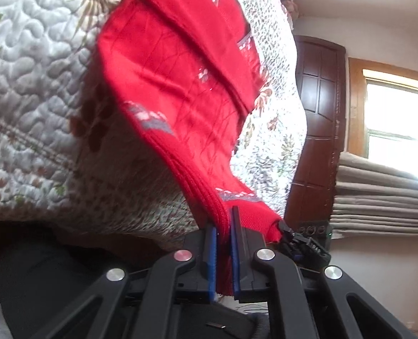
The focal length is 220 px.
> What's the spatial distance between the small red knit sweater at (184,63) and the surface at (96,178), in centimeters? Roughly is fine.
22cm
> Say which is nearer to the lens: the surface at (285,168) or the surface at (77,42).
The surface at (77,42)
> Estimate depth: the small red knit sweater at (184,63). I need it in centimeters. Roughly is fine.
32cm
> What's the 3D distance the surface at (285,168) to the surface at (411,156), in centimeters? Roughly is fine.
135cm
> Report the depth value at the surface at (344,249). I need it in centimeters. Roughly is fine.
124cm
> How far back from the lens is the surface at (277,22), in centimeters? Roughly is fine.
55cm
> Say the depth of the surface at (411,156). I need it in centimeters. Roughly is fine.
124cm
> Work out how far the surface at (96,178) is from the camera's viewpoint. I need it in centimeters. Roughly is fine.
27cm
